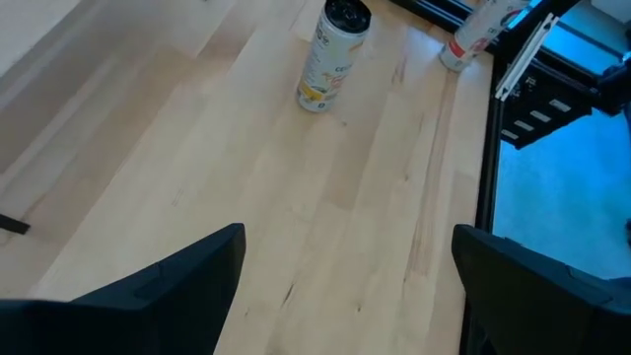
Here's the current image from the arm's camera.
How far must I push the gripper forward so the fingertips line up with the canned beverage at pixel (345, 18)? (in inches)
About 11.1 inches along the axis.

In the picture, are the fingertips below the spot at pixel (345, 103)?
Yes.

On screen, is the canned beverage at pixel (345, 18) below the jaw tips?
No.

